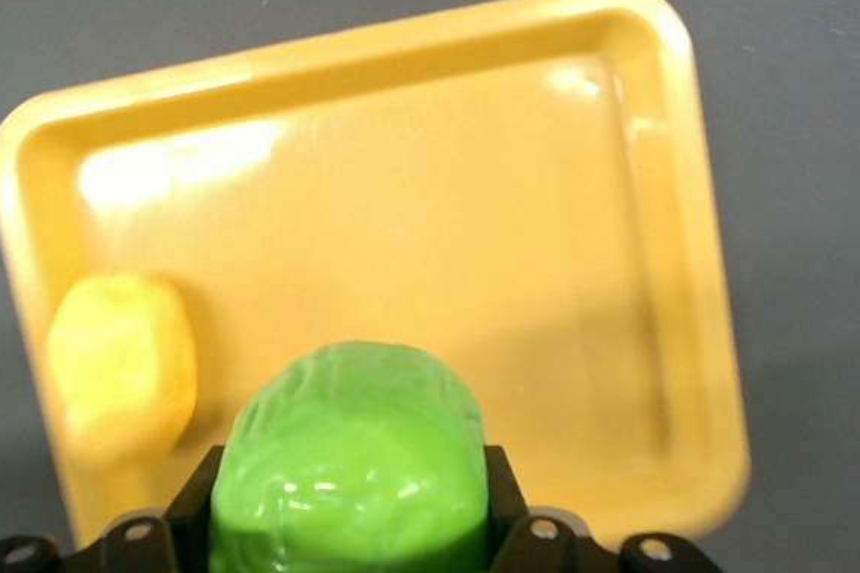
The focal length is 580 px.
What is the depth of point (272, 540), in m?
0.121
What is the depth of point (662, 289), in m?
0.297
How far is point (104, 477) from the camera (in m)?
0.295
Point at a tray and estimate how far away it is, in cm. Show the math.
Pixel: (680, 182)
Opposite edges: (27, 349), (719, 248)
Size in the image = sqrt((719 - 27)^2 + (349 - 248)^2) = 699 px
Real size ≈ 34.1 cm
Distance from the camera = focal length * real size / size in the image = 580 * 34.1 / 699 = 28.3 cm
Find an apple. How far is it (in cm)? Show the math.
Pixel: (346, 491)
Opposite edges: (214, 488), (487, 488)
Size in the image = 487 - 214 = 273 px
Real size ≈ 6.2 cm
Distance from the camera = focal length * real size / size in the image = 580 * 6.2 / 273 = 13.2 cm
